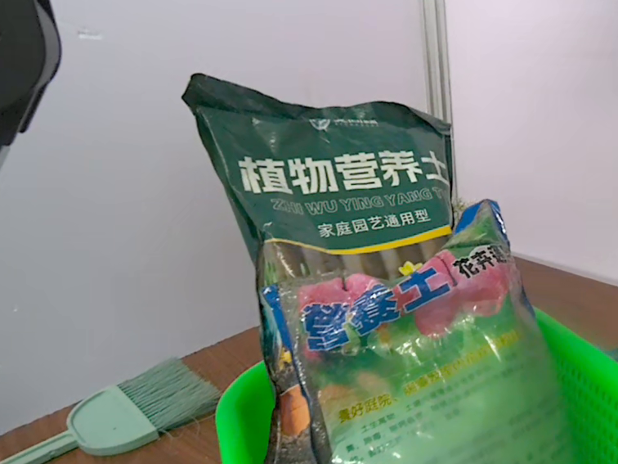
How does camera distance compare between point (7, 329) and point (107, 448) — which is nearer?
point (107, 448)

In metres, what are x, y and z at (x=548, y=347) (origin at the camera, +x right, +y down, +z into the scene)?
(0.168, 0.076, 0.357)

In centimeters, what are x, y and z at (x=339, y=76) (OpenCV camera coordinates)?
(5.6, -22.1, 86.4)

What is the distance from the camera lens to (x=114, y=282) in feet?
2.446

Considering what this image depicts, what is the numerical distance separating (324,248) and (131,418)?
0.329 m

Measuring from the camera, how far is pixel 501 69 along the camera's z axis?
759mm

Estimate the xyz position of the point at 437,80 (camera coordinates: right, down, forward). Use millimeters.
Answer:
(212, -229, 875)

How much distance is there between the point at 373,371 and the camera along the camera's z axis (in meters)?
0.322

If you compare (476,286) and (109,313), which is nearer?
(476,286)

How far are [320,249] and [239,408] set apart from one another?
115mm

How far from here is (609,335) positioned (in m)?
0.583

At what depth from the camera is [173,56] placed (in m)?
0.749

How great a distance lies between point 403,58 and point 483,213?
0.598m

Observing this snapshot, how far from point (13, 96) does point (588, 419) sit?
37.9cm

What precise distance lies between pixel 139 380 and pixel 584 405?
0.508 metres

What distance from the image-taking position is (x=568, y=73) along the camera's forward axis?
2.168 ft

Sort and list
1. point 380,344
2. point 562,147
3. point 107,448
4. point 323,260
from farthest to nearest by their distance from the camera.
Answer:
point 562,147
point 107,448
point 323,260
point 380,344

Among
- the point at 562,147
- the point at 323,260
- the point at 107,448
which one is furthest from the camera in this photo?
the point at 562,147

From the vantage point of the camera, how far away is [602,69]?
2.025 feet

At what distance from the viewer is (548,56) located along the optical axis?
68.4 centimetres

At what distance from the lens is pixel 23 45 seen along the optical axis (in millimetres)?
303

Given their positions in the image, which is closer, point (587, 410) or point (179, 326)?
point (587, 410)

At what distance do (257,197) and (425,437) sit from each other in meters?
0.200
